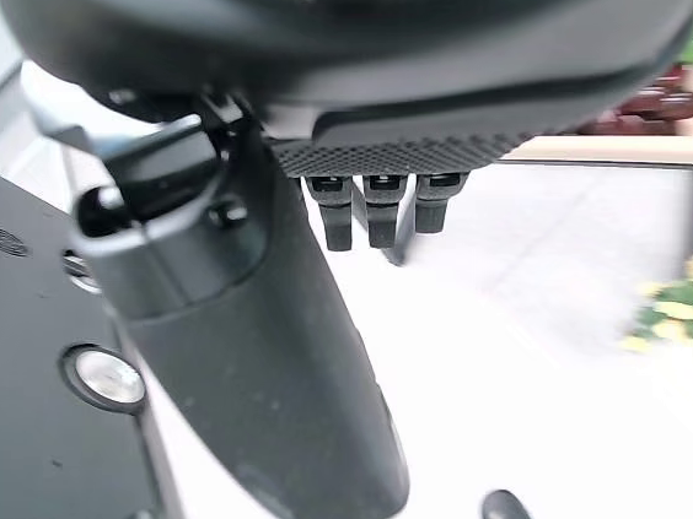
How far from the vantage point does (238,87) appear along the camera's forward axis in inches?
1.98

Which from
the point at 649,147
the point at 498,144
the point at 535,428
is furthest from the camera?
the point at 535,428

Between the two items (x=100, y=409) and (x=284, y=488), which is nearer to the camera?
(x=284, y=488)

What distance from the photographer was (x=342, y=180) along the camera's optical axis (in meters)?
0.14

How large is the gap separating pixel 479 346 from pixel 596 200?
0.31 metres

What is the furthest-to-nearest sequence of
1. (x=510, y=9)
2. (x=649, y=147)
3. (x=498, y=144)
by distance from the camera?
(x=649, y=147) > (x=498, y=144) > (x=510, y=9)

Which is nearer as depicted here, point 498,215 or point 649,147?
point 649,147

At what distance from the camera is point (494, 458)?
0.52 m

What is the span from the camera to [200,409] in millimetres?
70

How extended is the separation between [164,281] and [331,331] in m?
0.03

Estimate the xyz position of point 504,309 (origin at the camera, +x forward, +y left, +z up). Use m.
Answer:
(0.610, -0.257, -0.083)

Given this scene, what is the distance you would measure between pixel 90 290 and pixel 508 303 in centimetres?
112.3

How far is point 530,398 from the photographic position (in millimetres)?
536

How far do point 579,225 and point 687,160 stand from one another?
1.522 feet

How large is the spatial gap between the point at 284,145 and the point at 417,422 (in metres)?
0.60

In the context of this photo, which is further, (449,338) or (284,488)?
(449,338)

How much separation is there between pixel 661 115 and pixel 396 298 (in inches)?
19.94

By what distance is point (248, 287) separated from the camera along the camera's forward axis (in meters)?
0.06

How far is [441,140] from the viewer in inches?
2.56

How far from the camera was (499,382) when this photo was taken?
56.1 centimetres

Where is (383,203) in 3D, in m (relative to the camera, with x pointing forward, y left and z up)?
(0.174, -0.017, 0.026)

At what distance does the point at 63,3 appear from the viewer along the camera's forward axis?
4.1cm

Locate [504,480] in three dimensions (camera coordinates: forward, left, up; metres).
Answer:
(0.501, -0.217, -0.305)
